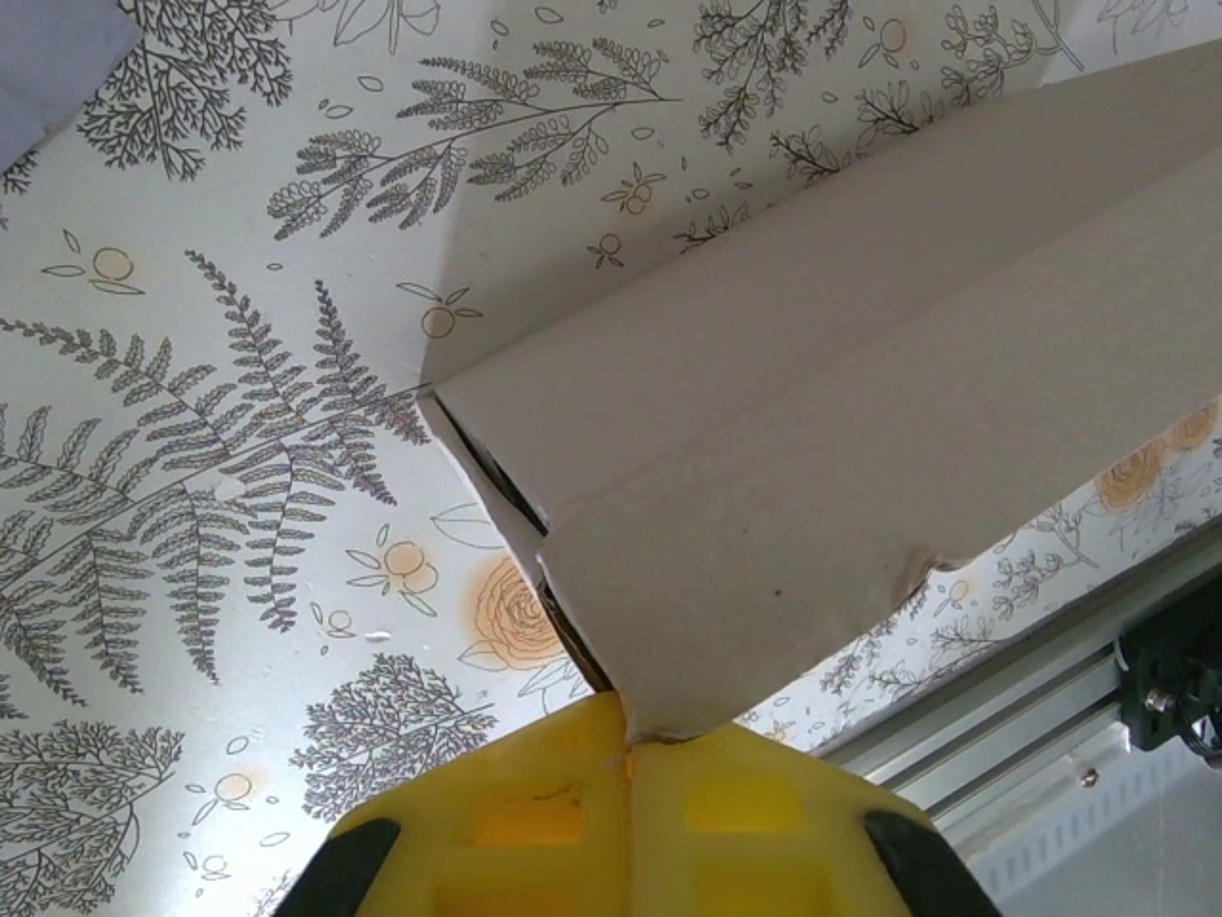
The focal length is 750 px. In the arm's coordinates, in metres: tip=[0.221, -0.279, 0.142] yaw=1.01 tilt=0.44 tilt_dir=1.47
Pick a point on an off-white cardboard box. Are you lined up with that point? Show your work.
Off-white cardboard box: pixel (732, 457)
Where the gripper would land: (451, 476)
Offset right in the image ≈ 0.019 m
Offset up in the image ≈ 0.031 m
Image right, in the arm's axes = (cos(yaw), sin(yaw)) = (cos(1.01), sin(1.01)) = (0.532, 0.847)
Image up, in the arm's axes = (-sin(yaw), cos(yaw)) = (-0.847, 0.532)
Move = offset right × image right + offset up × image up = 0.019 × (0.532, 0.847) + 0.031 × (-0.847, 0.532) = (-0.016, 0.033) m
Target = tip + move = (0.221, -0.279) + (-0.016, 0.033) = (0.205, -0.246) m
Distance to move = √((-0.016)² + 0.033²) = 0.037 m
Lined up (within 0.02 m)? 0.037 ≥ 0.02, so no
